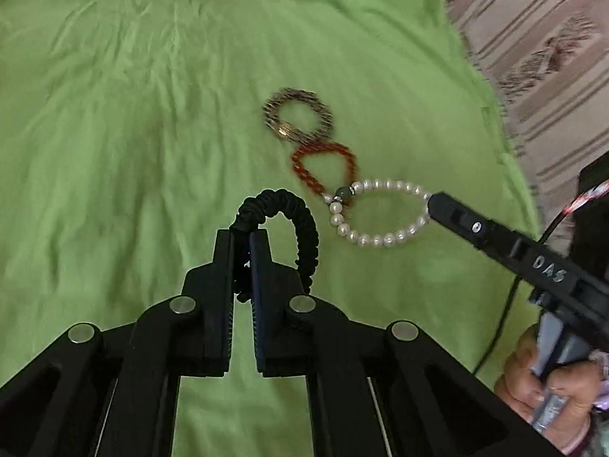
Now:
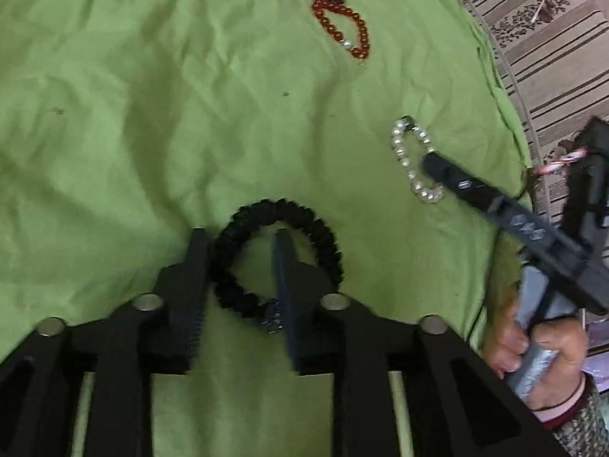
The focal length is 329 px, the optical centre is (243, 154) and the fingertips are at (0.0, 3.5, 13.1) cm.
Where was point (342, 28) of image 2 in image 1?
[327, 175]
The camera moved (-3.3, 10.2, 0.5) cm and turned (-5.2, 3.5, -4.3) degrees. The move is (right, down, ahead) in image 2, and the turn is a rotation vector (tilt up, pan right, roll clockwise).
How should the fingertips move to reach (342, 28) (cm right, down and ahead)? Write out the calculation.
In image 1: (327, 175)
Lens distortion: too large to triangulate
Depth by eye ≈ 24.5 cm
Right of the camera ≈ 8.1 cm
Down from the camera ≈ -10.2 cm
From the fingertips = (right, down, depth) - fingertips = (8.1, -10.2, 24.5) - (0.0, 3.5, 13.1) = (8.1, -13.7, 11.4) cm
Would the fingertips close on that exact spot? no
